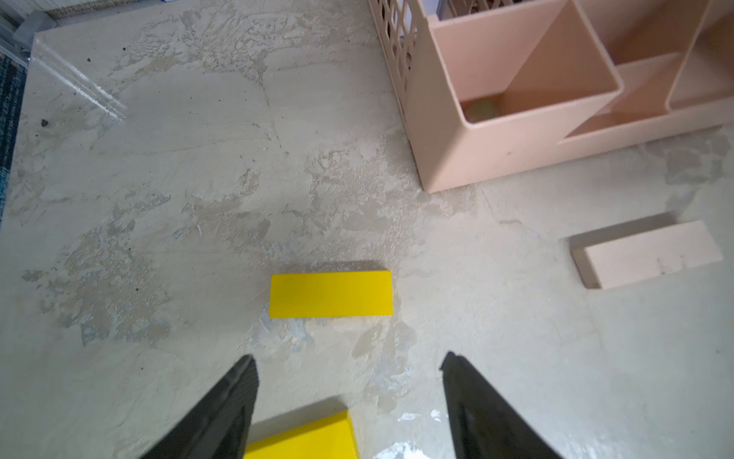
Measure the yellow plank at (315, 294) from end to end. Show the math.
Actual span ≈ 9.1 cm
Opposite edges: (269, 296), (392, 292)
Span in the image = √((392 - 269)² + (296 - 292)²) = 123 px
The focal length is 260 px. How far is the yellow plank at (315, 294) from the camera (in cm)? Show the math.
Distance = focal length × actual span / span in the image = 260 × 9.1 / 123 = 19.2 cm
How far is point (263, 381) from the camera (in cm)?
19.1
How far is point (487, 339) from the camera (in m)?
0.188
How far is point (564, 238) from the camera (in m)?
0.202
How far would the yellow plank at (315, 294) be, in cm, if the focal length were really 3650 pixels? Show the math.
Distance = focal length × actual span / span in the image = 3650 × 9.1 / 123 = 270.0 cm
